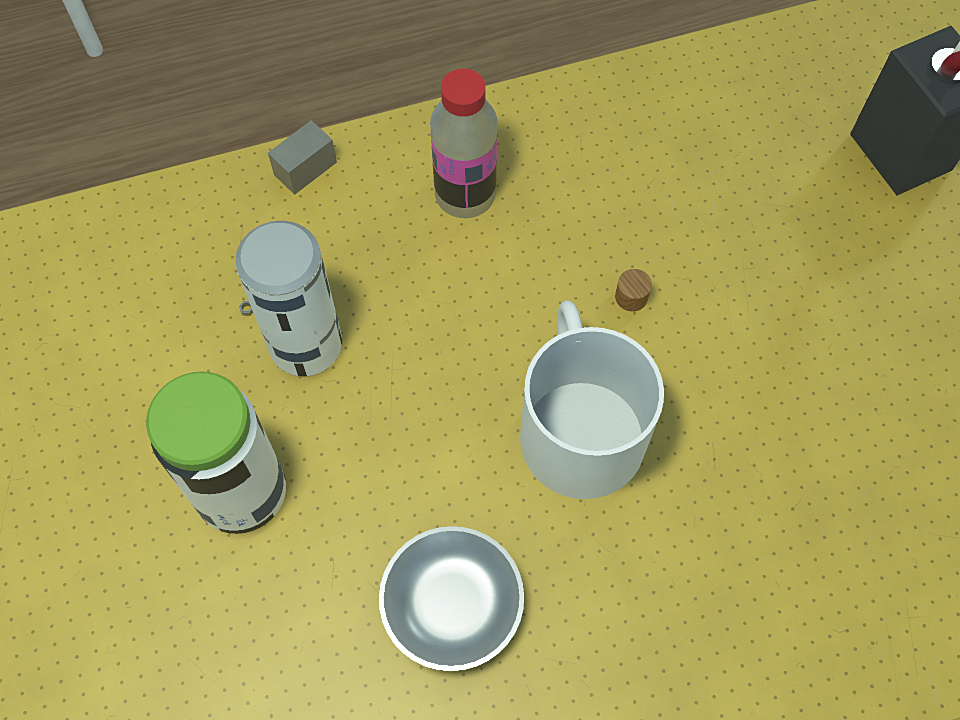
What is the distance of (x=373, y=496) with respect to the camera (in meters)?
0.788

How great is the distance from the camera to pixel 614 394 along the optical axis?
0.815m

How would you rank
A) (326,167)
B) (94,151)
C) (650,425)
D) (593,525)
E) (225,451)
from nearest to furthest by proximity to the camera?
(225,451)
(650,425)
(593,525)
(326,167)
(94,151)

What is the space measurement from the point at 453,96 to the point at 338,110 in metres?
1.241

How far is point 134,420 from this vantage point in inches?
31.94

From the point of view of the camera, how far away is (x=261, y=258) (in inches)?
28.04

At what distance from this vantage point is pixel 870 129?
88.2 cm

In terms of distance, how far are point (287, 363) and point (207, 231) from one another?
144 millimetres

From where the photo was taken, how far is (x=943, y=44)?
0.820 meters

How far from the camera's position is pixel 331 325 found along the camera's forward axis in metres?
0.784

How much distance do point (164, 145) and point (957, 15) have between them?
1.347 meters

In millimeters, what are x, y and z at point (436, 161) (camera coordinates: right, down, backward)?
(-31, -143, -830)

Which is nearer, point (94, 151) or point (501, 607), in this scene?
point (501, 607)

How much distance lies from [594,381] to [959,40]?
35.8cm

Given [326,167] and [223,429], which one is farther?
[326,167]

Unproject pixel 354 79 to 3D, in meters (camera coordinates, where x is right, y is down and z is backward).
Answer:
(-0.218, -0.486, -1.991)

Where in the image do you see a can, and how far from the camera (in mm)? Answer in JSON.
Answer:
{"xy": [290, 296], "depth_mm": 712}

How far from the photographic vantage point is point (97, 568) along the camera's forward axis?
767 mm

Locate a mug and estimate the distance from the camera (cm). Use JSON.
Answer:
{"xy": [588, 409], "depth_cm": 81.1}
